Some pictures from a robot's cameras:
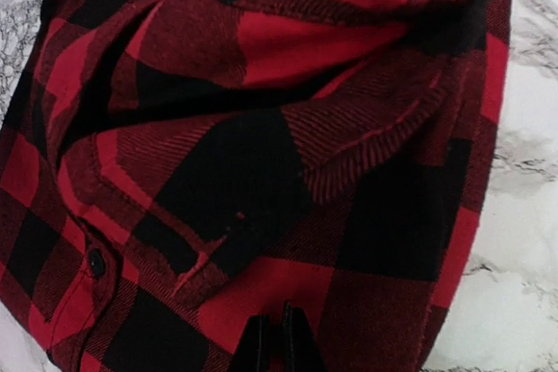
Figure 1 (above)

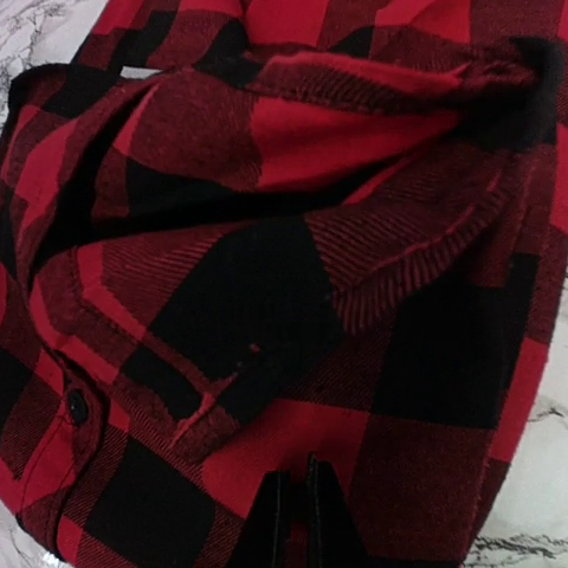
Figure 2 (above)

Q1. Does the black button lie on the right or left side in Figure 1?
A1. Left.

